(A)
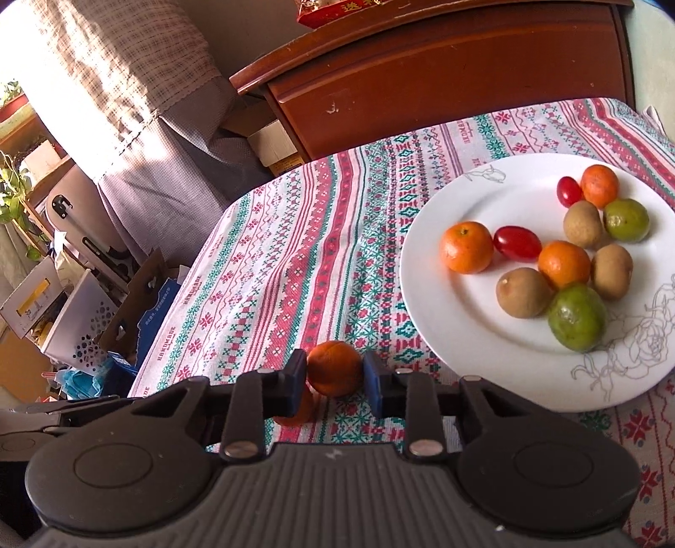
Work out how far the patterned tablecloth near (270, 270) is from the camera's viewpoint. It's roughly 28.3 cm from the lens.
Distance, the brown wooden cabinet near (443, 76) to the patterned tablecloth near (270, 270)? Around 27.2 cm.
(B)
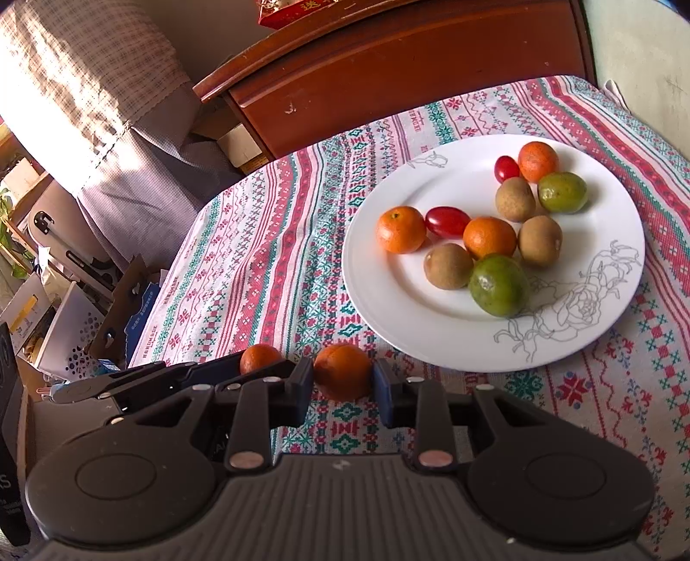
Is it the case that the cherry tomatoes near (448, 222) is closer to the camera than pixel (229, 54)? Yes
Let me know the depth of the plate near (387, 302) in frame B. Roughly 18.5 cm.
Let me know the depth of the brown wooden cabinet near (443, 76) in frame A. Maybe 26.6 cm.
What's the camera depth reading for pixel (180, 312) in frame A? That's 30.7 cm.
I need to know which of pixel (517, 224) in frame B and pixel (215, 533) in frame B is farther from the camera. Pixel (517, 224) in frame B, by depth.
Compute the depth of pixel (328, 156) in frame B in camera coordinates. It's roughly 35.2 cm from the lens.
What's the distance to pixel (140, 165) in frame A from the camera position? Around 47.4 cm.
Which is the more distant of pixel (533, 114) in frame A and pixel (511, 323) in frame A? That's pixel (533, 114) in frame A.
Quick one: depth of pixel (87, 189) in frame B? Looks like 47.5 cm.
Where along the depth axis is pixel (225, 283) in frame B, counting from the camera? Looks like 29.0 cm.
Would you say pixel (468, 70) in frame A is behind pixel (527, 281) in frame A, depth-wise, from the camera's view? Yes
